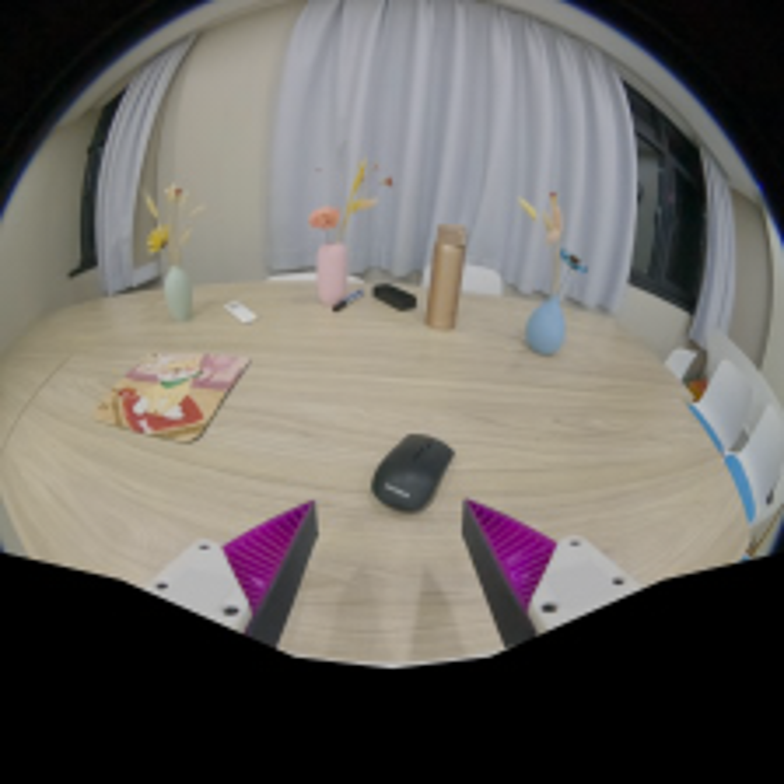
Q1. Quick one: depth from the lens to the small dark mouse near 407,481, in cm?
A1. 27.1 centimetres.

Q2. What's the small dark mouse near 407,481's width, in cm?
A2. 5.0 centimetres.

